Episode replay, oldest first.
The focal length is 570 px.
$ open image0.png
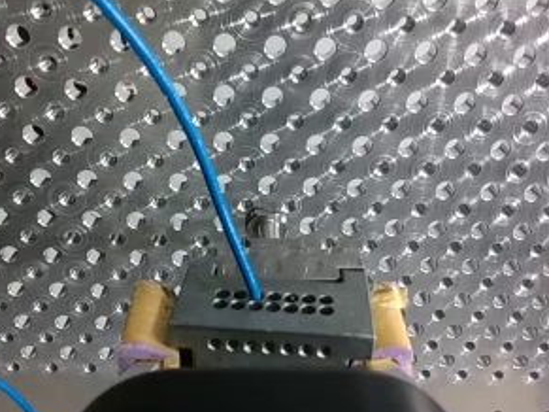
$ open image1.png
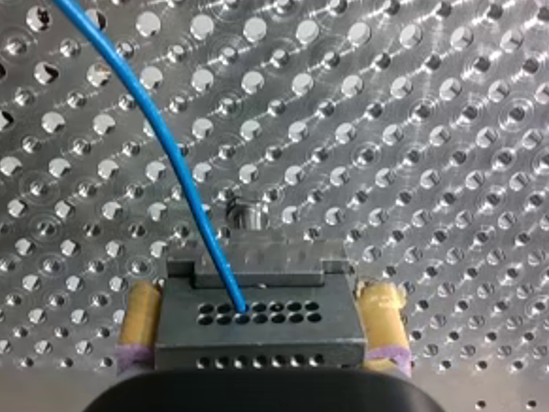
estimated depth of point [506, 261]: 11.0 in
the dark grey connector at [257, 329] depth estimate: 4.4 in
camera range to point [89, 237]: 10.1 in
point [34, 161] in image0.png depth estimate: 9.7 in
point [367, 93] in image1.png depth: 9.2 in
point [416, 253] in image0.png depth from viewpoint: 10.8 in
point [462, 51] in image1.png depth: 9.0 in
